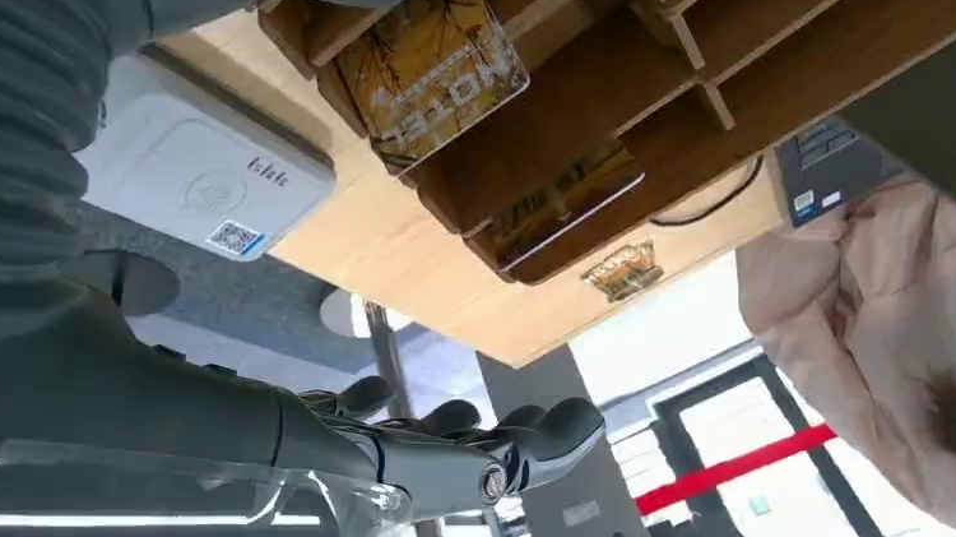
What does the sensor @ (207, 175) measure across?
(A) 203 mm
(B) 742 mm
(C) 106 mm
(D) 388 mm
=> C
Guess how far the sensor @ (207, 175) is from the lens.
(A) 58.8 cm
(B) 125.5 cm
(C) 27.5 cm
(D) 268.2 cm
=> C
